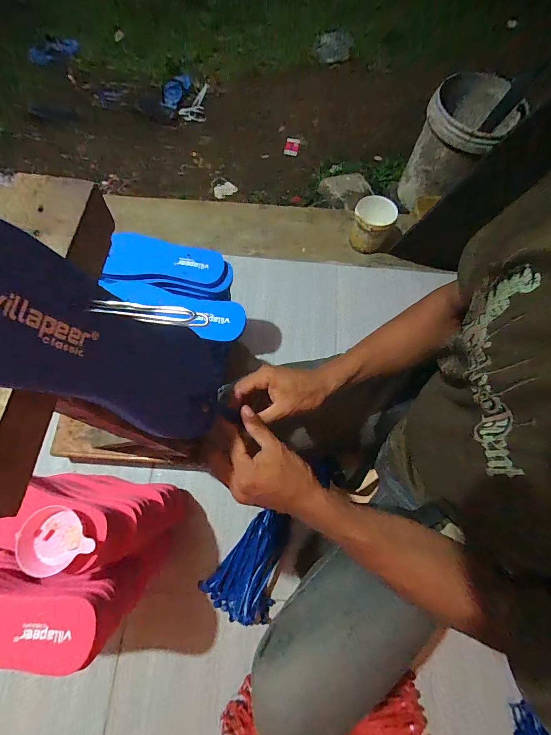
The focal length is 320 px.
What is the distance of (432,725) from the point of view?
1.899 ft

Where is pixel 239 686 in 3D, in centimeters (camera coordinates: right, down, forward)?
(-6.4, 56.0, 56.0)

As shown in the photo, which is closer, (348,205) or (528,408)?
(528,408)

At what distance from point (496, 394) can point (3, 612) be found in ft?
1.810

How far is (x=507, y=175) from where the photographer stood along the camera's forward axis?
0.648 m

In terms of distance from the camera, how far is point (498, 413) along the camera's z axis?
0.259 metres

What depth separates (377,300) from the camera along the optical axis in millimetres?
846

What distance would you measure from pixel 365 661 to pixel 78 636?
0.314 meters

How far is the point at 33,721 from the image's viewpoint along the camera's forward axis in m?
0.589

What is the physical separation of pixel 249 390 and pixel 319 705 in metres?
0.315

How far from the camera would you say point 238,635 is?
60.2cm

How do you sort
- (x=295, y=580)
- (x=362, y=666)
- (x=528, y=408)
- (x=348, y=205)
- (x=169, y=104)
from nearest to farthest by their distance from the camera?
1. (x=528, y=408)
2. (x=362, y=666)
3. (x=295, y=580)
4. (x=348, y=205)
5. (x=169, y=104)

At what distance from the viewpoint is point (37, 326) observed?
164 mm

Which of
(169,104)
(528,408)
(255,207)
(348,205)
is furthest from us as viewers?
(169,104)

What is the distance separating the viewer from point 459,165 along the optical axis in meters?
1.034

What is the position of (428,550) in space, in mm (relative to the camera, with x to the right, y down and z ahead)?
(148, 176, 309)

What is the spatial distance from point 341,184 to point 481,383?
50.86 inches

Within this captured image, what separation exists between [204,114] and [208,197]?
46.6cm

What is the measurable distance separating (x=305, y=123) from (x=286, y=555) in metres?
1.755

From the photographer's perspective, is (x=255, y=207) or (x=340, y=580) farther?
(x=255, y=207)

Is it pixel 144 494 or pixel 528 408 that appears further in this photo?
pixel 144 494

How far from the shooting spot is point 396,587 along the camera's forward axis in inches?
11.98

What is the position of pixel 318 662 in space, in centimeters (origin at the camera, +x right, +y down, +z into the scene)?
(4.5, 30.2, 32.8)
